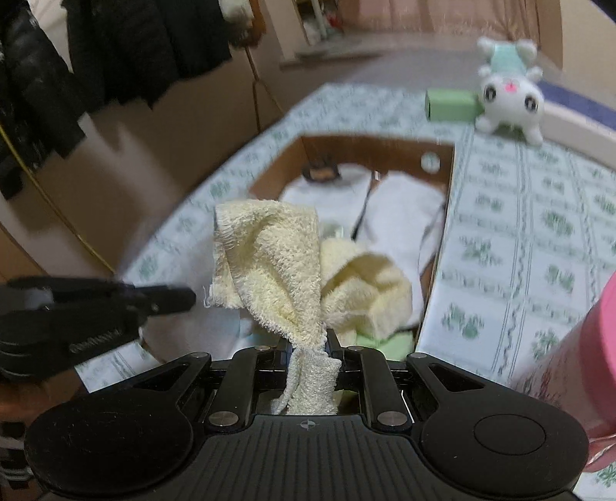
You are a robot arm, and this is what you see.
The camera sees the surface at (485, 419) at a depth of 5.3 cm.
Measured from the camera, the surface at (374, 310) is 16.9 cm away.
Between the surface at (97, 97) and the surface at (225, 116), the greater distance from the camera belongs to the surface at (225, 116).
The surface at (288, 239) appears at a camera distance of 14.2 cm.
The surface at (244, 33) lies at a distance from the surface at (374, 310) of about 111.2 cm.
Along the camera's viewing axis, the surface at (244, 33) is 78.8 cm out.
